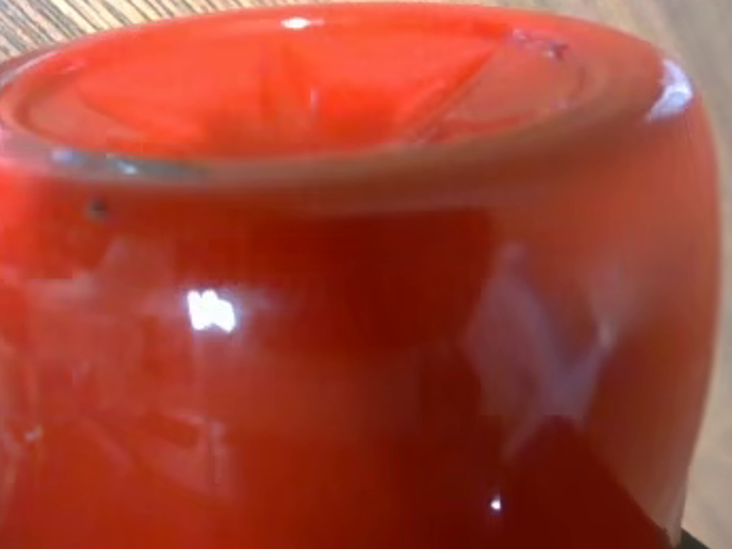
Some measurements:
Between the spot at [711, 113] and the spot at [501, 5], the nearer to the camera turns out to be the spot at [501, 5].
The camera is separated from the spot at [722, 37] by 27.4 centimetres.
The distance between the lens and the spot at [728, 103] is 28.6 centimetres.
